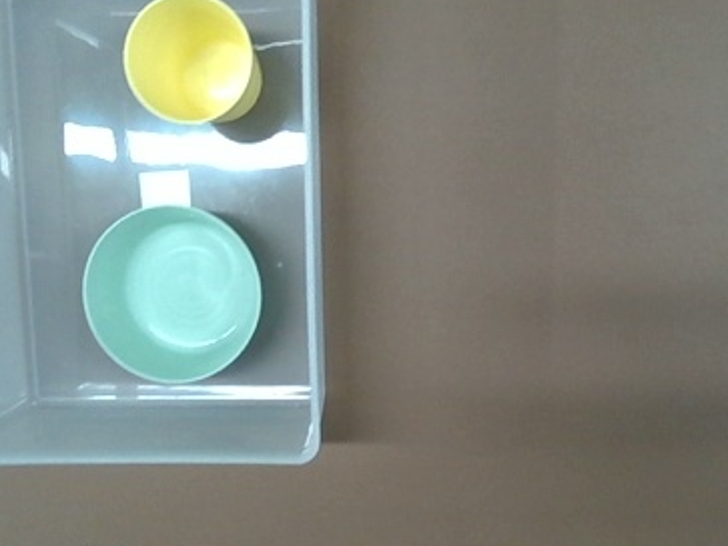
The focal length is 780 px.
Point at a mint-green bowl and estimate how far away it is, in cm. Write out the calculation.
Position in the image: (171, 274)
Edge pixels: (171, 205), (171, 382)
Apparent size = 382 − 205 = 177 px
Real size ≈ 12.5 cm
Depth = focal length × real size ÷ apparent size = 780 × 12.5 ÷ 177 = 55.1 cm
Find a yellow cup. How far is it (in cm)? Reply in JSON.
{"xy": [193, 69], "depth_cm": 54.0}
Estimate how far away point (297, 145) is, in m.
0.55
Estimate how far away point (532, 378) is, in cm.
56.5
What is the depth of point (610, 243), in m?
0.55
